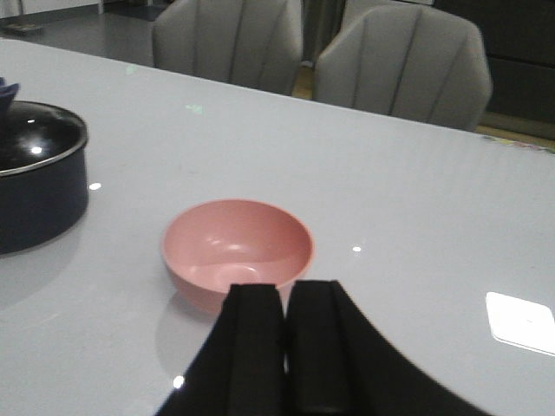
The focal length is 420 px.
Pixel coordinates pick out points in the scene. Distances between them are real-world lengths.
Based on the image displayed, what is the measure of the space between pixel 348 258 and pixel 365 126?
41.8 cm

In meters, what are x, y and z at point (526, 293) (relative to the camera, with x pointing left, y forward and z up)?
(-0.261, 0.455, -0.100)

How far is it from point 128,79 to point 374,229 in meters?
0.63

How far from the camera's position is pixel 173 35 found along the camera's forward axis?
1.31 metres

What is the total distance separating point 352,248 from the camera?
48.7 centimetres

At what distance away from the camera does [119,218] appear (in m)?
0.48

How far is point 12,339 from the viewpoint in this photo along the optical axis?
1.106ft

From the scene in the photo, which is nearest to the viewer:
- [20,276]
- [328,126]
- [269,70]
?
[20,276]

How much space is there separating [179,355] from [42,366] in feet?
0.33

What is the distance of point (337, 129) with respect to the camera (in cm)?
78.8

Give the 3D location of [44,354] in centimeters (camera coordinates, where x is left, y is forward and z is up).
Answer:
(18.1, 32.9, -12.0)

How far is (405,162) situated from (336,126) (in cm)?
16.4

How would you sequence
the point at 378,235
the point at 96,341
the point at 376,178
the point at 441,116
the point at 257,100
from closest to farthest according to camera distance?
the point at 96,341, the point at 378,235, the point at 376,178, the point at 257,100, the point at 441,116

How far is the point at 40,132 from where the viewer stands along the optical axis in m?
0.43

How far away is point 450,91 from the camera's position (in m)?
1.19

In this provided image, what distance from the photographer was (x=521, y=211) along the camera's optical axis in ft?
1.99

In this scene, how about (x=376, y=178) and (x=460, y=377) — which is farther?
(x=376, y=178)

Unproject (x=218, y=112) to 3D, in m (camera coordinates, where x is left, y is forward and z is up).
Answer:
(0.117, 0.795, 0.162)

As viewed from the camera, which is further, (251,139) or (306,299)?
(251,139)

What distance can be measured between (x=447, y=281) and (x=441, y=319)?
6.0cm

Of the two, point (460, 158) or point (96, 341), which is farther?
point (460, 158)

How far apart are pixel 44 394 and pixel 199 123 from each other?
1.686 ft

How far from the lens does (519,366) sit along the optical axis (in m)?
0.37
